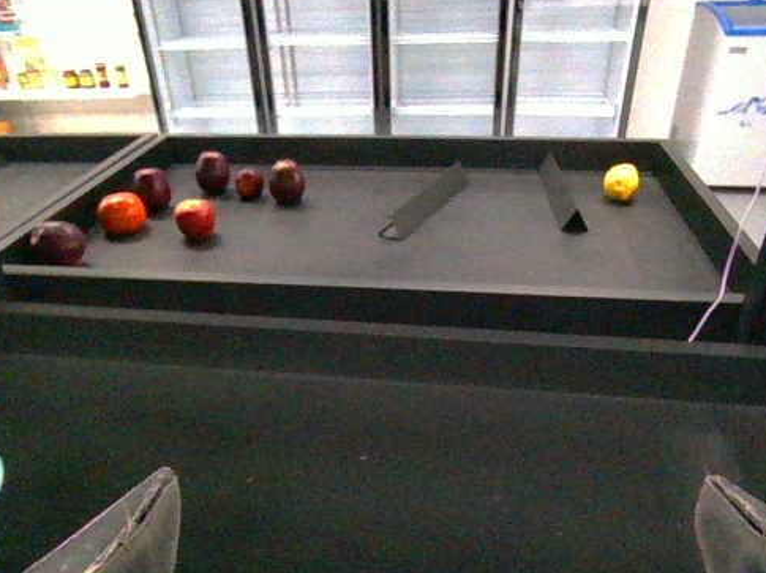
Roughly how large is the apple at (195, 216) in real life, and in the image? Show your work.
Physical size ≈ 7.3 cm
Edges: (195, 199), (195, 239)
Size in pixels = 239 - 199 = 40 px
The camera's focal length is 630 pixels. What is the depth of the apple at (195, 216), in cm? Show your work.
Distance = focal length · physical size / size in pixels = 630 · 7.3 / 40 = 115.0 cm
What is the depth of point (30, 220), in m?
1.10
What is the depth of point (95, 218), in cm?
125.2
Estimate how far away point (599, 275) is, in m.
1.03
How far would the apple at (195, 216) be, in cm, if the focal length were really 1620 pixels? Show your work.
Distance = focal length · physical size / size in pixels = 1620 · 7.3 / 40 = 295.6 cm
